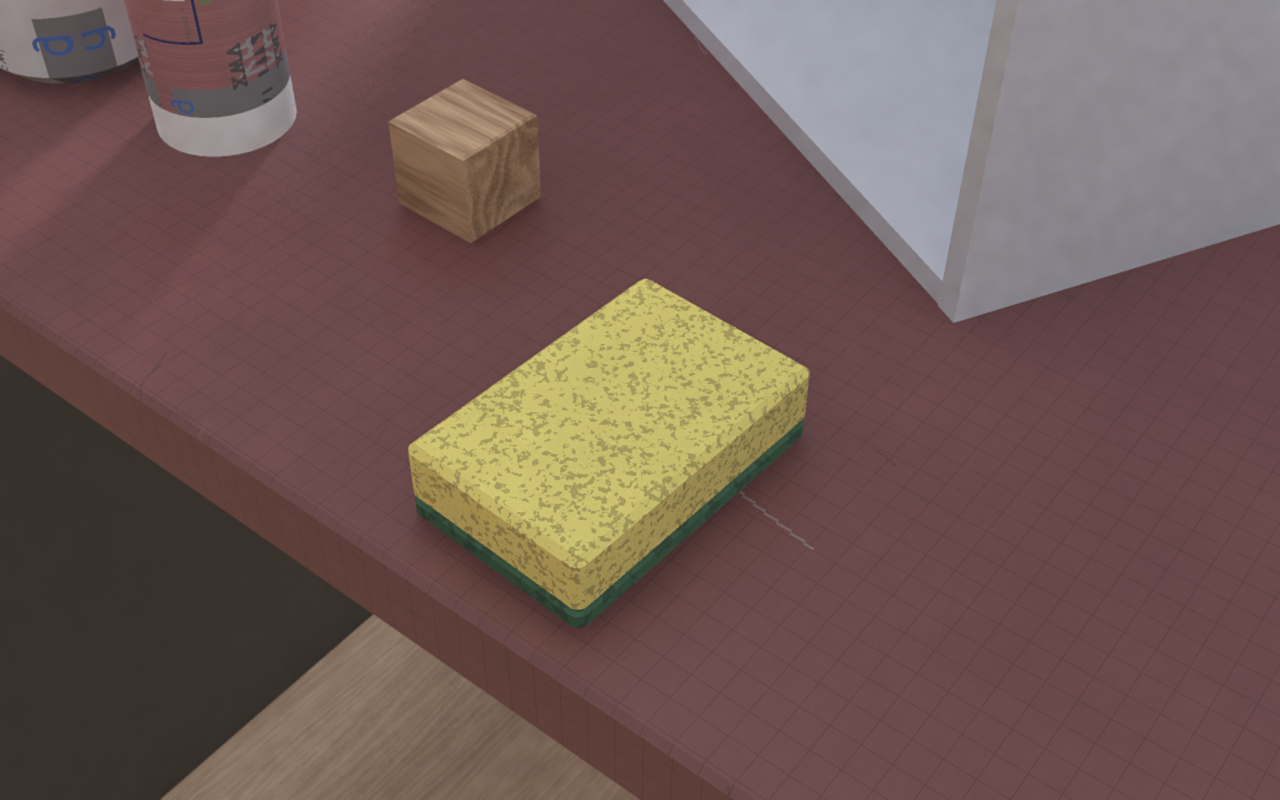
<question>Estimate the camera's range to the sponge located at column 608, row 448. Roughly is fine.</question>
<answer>The camera is 36 cm from the sponge located at column 608, row 448.</answer>
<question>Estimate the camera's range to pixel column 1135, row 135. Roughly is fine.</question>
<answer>The camera is 41 cm from pixel column 1135, row 135.</answer>
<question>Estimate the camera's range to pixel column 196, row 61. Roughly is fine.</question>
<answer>The camera is 47 cm from pixel column 196, row 61.</answer>
